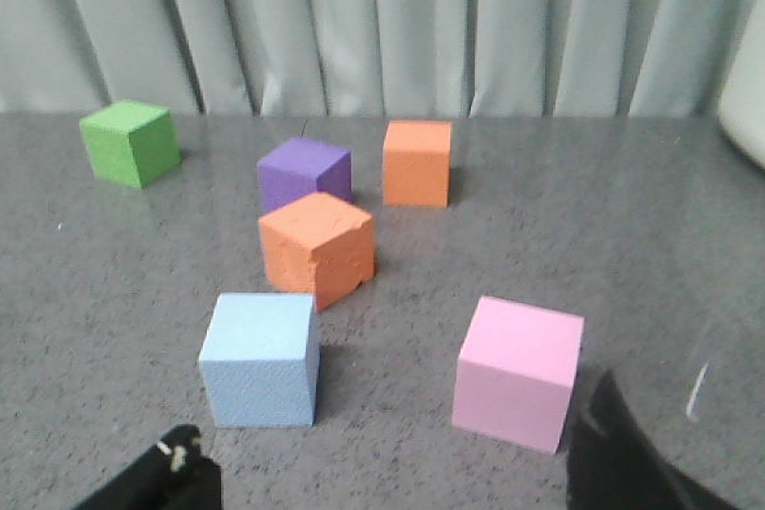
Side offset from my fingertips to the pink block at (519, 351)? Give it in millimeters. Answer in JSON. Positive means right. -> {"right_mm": 75}
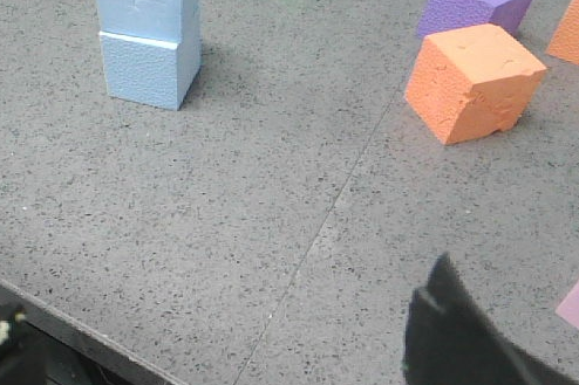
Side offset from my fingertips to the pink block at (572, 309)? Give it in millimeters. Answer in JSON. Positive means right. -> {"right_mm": 206}
